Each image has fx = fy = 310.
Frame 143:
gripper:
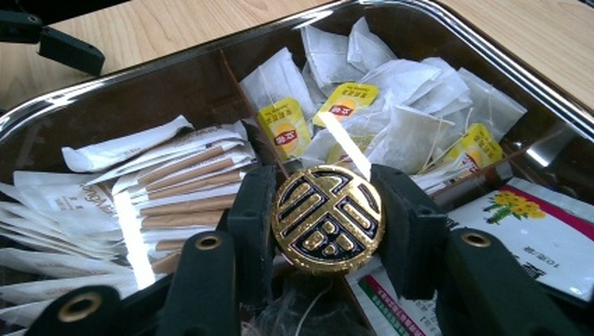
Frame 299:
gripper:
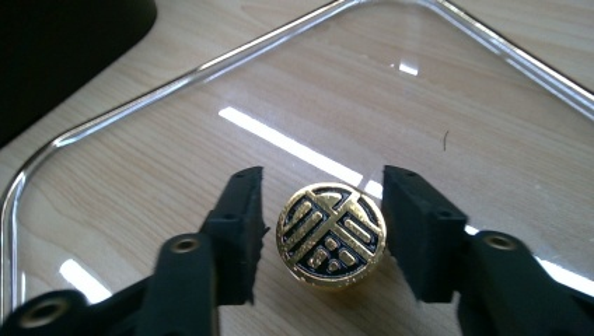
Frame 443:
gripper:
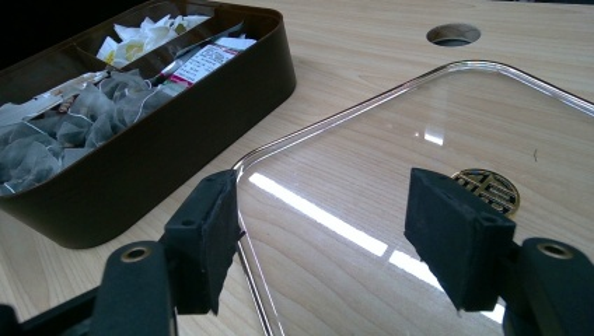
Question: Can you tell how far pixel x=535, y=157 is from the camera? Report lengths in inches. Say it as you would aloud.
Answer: eight inches

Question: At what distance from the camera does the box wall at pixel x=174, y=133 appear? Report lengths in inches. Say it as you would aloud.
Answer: eight inches

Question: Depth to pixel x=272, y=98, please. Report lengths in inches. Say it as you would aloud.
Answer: eleven inches

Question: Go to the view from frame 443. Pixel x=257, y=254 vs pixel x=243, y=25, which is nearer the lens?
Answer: pixel x=257, y=254

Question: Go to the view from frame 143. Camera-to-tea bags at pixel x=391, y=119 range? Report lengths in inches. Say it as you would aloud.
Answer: six inches

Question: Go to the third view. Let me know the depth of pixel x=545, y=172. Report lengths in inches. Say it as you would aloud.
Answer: seven inches

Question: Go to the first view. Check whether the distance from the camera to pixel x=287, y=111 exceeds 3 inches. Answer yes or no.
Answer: yes

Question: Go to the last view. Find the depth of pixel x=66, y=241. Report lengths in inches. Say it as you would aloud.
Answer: eight inches

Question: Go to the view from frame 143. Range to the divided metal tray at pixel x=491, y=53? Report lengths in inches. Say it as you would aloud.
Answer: six inches

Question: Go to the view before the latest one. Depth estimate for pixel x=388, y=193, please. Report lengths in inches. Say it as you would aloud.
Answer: four inches

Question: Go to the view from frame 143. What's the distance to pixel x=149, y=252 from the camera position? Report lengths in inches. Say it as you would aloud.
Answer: four inches

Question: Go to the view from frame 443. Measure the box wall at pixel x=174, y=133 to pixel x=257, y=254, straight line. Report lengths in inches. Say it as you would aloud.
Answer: four inches

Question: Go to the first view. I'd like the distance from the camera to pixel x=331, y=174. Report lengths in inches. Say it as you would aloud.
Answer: three inches

